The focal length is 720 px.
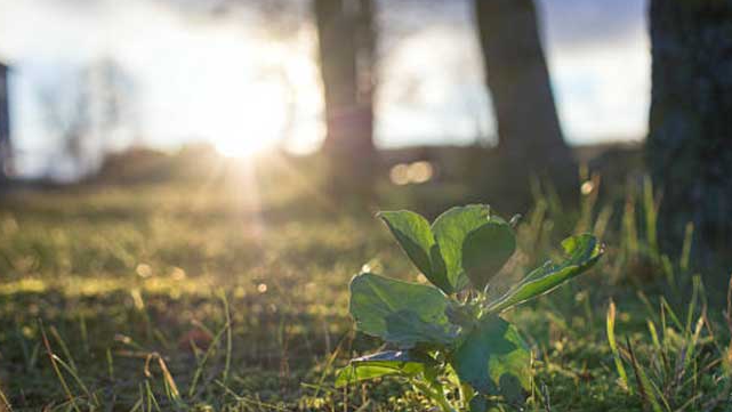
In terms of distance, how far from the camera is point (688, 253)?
270 centimetres

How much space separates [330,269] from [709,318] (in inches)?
74.8

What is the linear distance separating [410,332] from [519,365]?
19 centimetres

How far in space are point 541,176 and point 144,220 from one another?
4422mm

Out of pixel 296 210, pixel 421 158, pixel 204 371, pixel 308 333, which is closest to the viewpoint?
pixel 204 371

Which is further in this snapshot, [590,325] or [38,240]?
[38,240]

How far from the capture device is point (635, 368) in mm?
1325

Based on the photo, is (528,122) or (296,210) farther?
(296,210)

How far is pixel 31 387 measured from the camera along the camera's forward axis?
1.77 m

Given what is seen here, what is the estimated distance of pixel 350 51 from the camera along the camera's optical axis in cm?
788

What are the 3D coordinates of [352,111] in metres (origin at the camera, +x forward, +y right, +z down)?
(7.92, -0.15, -1.04)

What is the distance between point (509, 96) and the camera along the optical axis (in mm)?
5225

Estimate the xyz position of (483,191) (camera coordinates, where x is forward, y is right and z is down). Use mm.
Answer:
(5584, 908, -115)

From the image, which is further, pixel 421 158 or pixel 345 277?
pixel 421 158

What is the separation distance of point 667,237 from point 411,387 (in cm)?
180

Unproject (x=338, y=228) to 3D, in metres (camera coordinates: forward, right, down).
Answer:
(5.64, -0.21, 0.18)

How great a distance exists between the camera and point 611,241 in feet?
11.2

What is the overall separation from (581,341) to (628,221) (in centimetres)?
95

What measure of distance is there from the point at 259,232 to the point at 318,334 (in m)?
3.85

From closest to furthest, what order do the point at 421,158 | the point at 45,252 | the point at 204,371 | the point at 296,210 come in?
the point at 204,371
the point at 45,252
the point at 296,210
the point at 421,158

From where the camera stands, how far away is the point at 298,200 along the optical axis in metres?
9.24

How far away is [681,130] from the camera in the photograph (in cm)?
292

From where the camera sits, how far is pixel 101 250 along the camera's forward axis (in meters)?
4.66
